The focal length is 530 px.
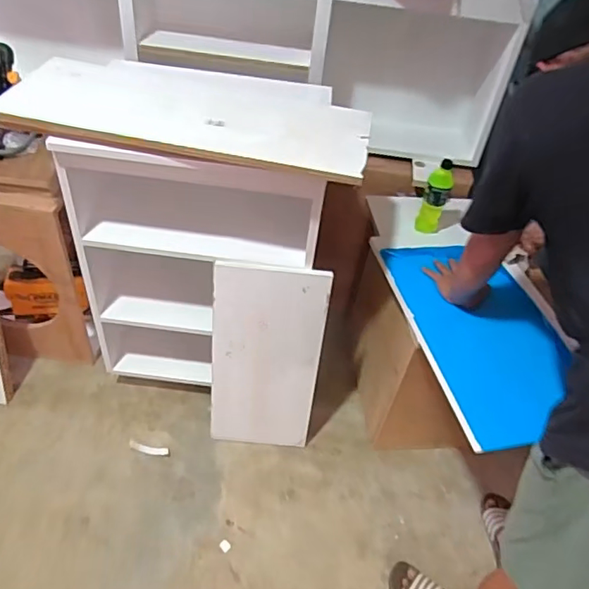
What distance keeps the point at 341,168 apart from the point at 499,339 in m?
0.553

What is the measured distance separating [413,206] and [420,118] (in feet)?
1.109

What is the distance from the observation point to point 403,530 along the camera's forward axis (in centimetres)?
149.8

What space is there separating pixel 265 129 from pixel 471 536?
123.9 cm

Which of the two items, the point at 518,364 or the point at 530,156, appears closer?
the point at 530,156

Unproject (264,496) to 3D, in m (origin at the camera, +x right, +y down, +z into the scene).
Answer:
(-0.087, 0.587, 1.540)

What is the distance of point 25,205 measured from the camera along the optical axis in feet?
4.432

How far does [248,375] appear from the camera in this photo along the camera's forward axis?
4.813 feet

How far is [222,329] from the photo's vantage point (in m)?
1.384

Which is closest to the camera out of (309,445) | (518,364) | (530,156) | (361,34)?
(530,156)

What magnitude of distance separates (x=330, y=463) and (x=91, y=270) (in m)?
0.909

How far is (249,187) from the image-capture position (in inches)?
45.23

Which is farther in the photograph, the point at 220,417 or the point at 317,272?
the point at 220,417

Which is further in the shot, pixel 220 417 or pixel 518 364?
pixel 220 417

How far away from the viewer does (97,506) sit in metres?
1.480

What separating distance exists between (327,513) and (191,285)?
783 mm

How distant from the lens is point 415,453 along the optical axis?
173.5 centimetres

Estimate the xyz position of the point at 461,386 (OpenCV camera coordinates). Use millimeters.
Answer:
(356, 196, 1129)

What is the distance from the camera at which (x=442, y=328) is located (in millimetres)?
1229

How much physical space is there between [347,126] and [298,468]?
101.3 cm

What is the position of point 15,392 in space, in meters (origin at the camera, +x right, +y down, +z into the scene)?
(-0.893, 0.312, 1.693)

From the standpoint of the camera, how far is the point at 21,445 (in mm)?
1566

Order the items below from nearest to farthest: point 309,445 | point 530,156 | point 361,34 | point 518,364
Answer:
1. point 530,156
2. point 518,364
3. point 361,34
4. point 309,445
